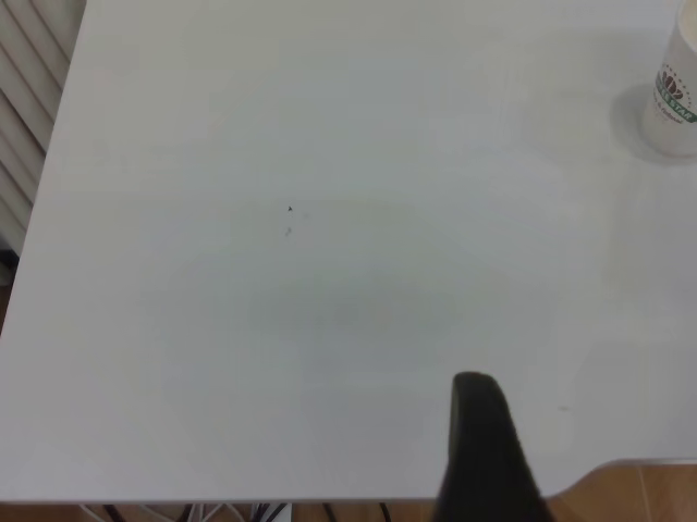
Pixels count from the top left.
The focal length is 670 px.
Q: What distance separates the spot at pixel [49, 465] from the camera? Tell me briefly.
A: About 0.473 m from the camera.
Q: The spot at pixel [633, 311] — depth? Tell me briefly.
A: Roughly 0.514 m.
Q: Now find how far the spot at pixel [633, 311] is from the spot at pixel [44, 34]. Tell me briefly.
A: Roughly 0.661 m in a straight line.
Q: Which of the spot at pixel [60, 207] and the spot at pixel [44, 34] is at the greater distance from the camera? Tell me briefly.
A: The farther one is the spot at pixel [44, 34].
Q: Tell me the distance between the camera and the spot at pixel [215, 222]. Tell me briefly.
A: Somewhere near 0.561 m.
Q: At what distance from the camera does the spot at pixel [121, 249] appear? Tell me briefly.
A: Its depth is about 0.551 m.
